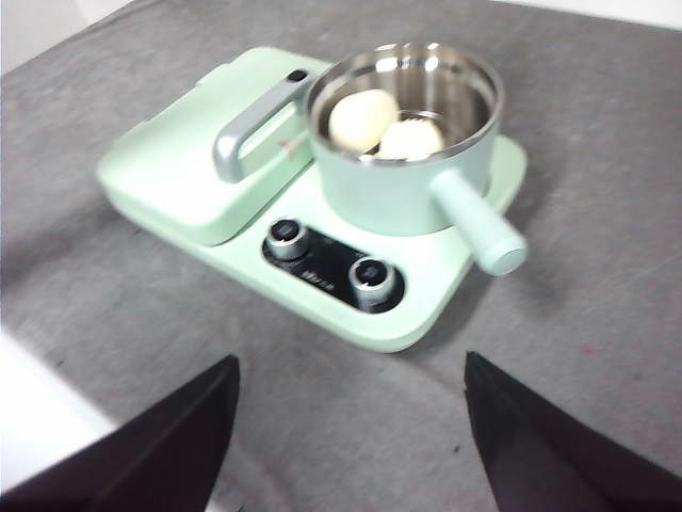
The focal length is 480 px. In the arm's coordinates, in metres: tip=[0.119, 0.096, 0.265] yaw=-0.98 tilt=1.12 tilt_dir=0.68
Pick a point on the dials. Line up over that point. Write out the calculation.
Dials: pixel (371, 276)
Spot straight below the gripper: below the image
Gap right in the image: about -0.012 m
Gap up in the image: about 0.171 m
Image right, in the arm's axes = (cos(yaw), sin(yaw)) = (cos(-0.98), sin(-0.98)) = (0.557, -0.830)
Image up, in the arm's axes = (-sin(yaw), cos(yaw)) = (0.830, 0.557)
Move = gap right * image right + gap up * image up = -0.012 * (0.557, -0.830) + 0.171 * (0.830, 0.557) = (0.135, 0.105) m
Target = tip + move = (0.119, 0.096) + (0.135, 0.105) = (0.254, 0.201) m
Distance to move = sqrt(0.135^2 + 0.105^2) = 0.171 m
Lined up before the move (within 0.02 m)? 0.171 >= 0.02, so no
